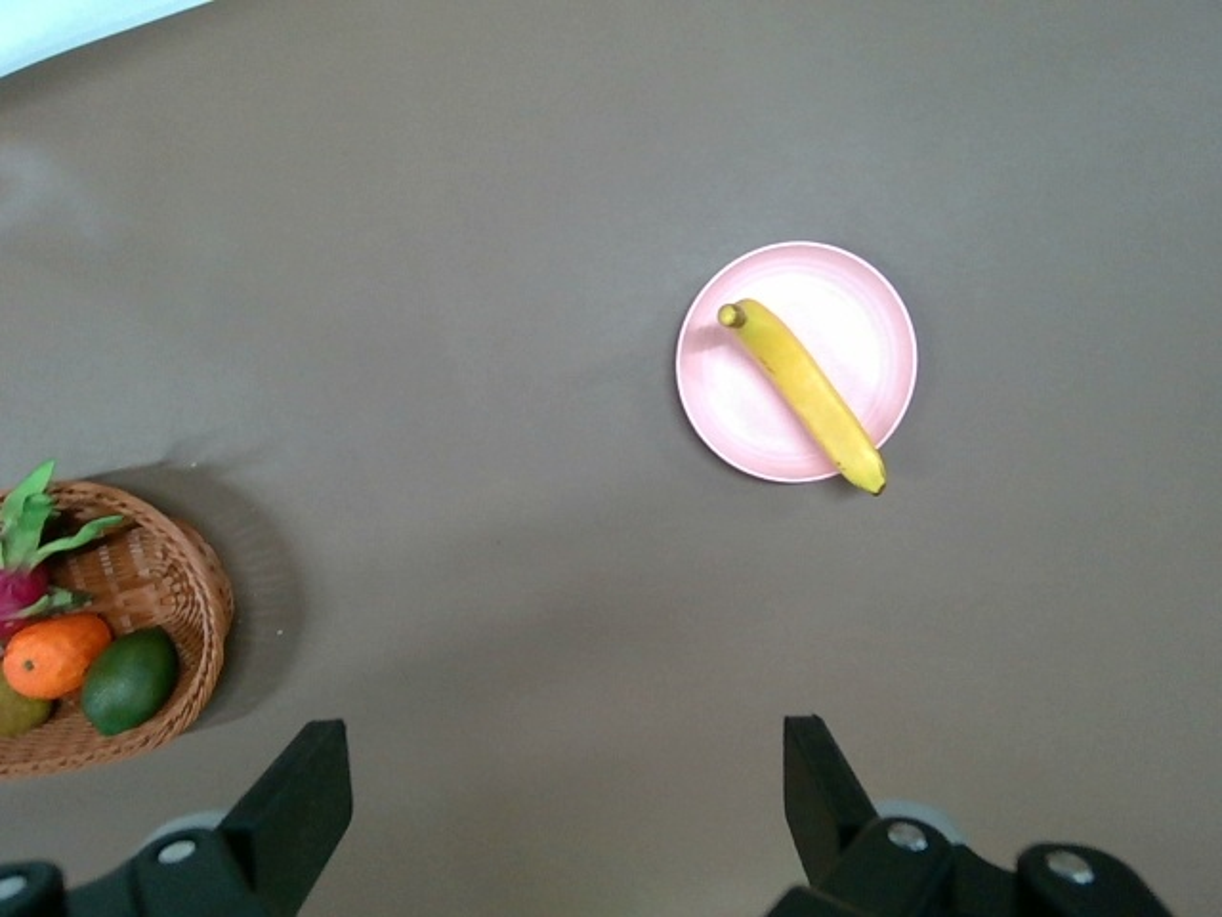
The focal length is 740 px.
I'm curious how long the yellow banana @ x=802, y=394 is. Tell me briefly. Approximately 0.189m.
what is distance of the yellow banana @ x=802, y=394 to the camera
Tell me briefly. Estimated at 0.582m.
open gripper how much for the yellow banana @ x=802, y=394? Tell me briefly. Approximately 0.038m.
Camera distance of the pale pink plate @ x=858, y=316? Answer in a sentence. I'd say 0.613m.
